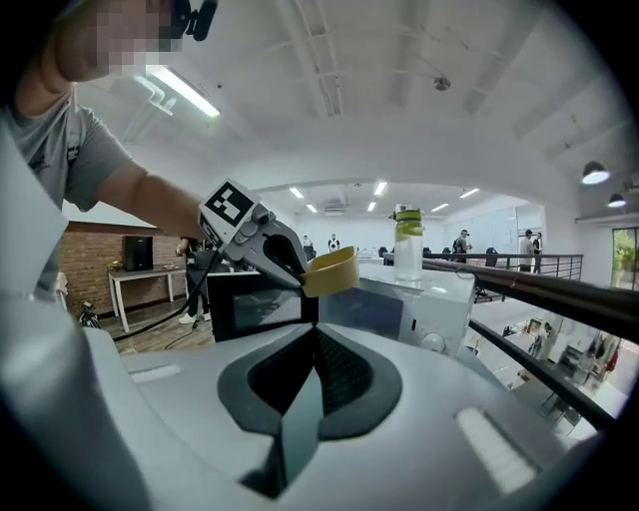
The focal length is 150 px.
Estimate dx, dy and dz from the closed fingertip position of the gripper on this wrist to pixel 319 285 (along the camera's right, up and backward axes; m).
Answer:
(0.013, -0.004, -0.135)

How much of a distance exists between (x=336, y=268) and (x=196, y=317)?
8.807 feet

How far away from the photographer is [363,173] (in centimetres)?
212.0

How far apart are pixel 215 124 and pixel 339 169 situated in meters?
2.38

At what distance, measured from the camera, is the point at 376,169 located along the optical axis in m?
2.07

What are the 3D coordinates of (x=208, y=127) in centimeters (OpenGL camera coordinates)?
(-192.1, 222.2, -189.4)

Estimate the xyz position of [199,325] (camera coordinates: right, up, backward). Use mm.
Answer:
(-1681, -1083, -1734)

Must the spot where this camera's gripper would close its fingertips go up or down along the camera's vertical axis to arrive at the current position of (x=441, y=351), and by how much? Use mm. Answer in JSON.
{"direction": "down", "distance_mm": 107}

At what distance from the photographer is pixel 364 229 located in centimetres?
489.5

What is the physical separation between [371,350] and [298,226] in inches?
215.24

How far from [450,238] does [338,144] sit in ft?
17.53

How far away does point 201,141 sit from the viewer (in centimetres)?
217.7

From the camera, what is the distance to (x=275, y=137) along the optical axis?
2.40 m

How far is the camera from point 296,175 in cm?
237.5

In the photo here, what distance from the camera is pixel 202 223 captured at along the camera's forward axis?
18.5 cm

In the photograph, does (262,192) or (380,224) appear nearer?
(262,192)

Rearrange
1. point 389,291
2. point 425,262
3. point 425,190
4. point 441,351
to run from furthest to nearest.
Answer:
1. point 425,190
2. point 425,262
3. point 389,291
4. point 441,351

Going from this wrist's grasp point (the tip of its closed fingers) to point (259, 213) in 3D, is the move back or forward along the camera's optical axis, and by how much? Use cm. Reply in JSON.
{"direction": "forward", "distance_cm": 11.1}

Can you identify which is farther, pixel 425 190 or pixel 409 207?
pixel 425 190

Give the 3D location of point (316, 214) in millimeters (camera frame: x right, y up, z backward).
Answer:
(16, 1305, -5213)

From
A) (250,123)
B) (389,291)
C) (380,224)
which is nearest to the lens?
(389,291)

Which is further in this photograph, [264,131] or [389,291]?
[264,131]

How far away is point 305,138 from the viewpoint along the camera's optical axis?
2.27 meters

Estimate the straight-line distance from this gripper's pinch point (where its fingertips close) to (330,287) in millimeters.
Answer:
135

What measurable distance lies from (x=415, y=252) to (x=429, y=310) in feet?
0.48

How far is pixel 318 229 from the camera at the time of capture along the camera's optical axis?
5228mm

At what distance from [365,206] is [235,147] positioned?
13.439 feet
